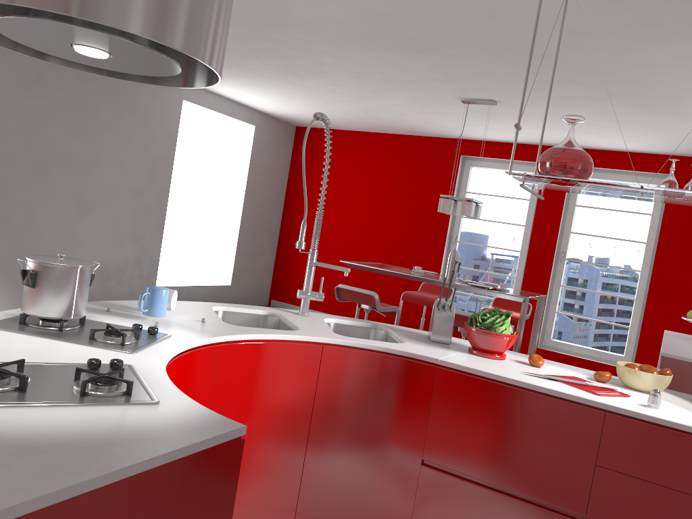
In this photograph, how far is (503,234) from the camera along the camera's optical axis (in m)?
7.21

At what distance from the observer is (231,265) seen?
789cm

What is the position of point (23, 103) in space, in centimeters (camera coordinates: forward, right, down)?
(509, -274, -132)

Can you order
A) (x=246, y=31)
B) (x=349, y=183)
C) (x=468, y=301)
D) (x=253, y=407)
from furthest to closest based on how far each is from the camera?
1. (x=349, y=183)
2. (x=468, y=301)
3. (x=246, y=31)
4. (x=253, y=407)

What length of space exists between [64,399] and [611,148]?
6.40 metres

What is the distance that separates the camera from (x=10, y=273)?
206 inches

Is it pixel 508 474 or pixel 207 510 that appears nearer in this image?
pixel 207 510

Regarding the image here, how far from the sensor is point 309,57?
4.80m

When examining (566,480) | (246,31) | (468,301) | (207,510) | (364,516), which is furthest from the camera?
(468,301)

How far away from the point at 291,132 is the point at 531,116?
12.7 feet

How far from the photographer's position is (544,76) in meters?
4.26

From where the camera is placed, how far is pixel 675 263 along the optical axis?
6.22 meters

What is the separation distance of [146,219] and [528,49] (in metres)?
4.35

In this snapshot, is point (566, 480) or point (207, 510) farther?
point (566, 480)

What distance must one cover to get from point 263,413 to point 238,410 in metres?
0.12

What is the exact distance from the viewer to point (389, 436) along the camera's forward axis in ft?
7.77

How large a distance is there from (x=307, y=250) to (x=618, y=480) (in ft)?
21.7

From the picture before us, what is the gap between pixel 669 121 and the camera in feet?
16.2

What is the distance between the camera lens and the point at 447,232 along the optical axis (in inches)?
292

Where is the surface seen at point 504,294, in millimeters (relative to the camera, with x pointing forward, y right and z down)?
(4747, 1255, 276)

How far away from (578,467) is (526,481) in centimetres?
19

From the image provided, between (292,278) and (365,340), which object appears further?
(292,278)

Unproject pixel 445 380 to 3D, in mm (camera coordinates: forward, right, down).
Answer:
(2282, 377, 462)
